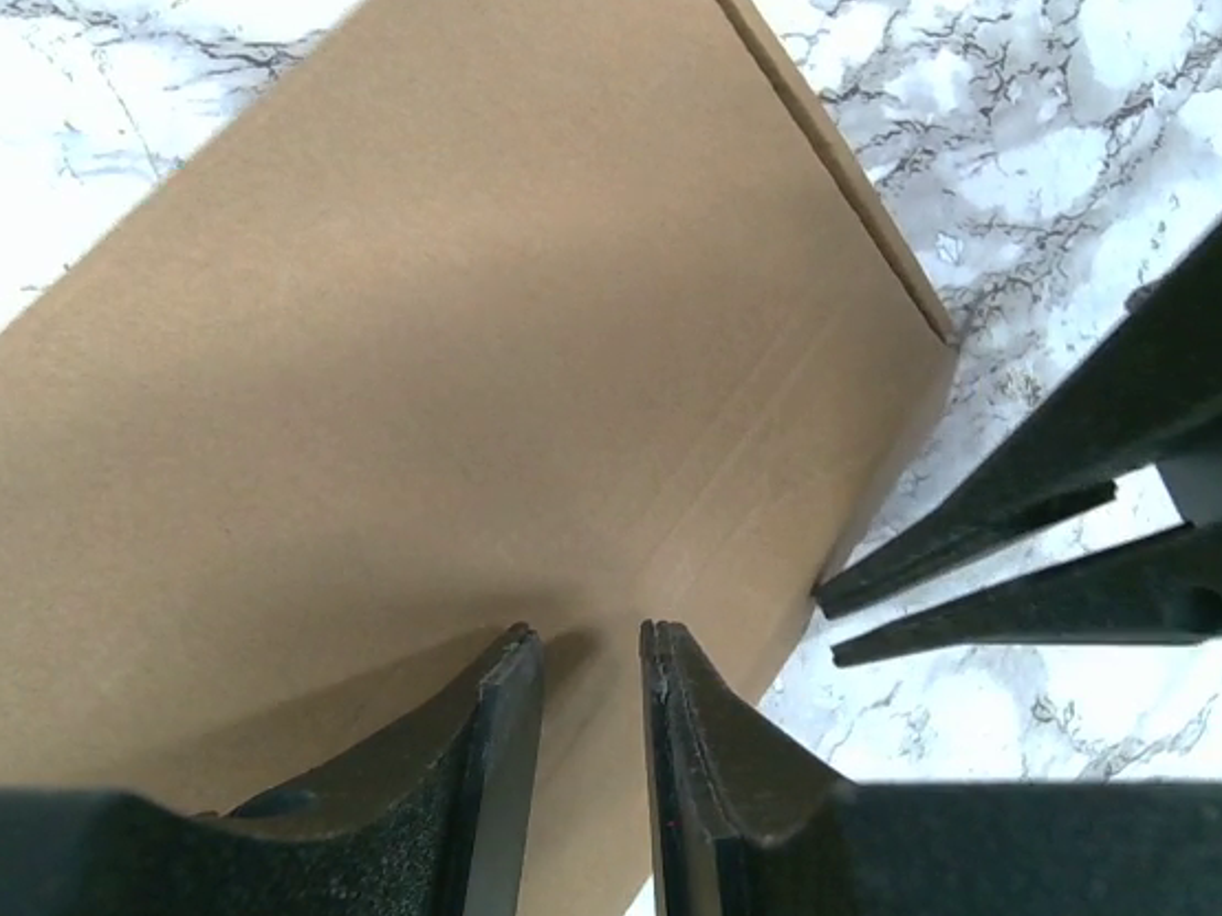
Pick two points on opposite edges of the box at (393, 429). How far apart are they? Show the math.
Real size ~ 15.3 cm
Edges: (101, 243), (773, 671)
Size in the image = sqrt((773 - 101)**2 + (671 - 243)**2) = 797 px
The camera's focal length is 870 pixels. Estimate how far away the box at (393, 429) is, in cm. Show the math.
Distance from the camera = focal length * real size / size in the image = 870 * 15.3 / 797 = 16.7 cm
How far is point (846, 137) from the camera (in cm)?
22.2
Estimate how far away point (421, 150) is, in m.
0.151
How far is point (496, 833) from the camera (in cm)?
10.1
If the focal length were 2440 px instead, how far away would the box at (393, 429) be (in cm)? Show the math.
Distance from the camera = focal length * real size / size in the image = 2440 * 15.3 / 797 = 46.8 cm
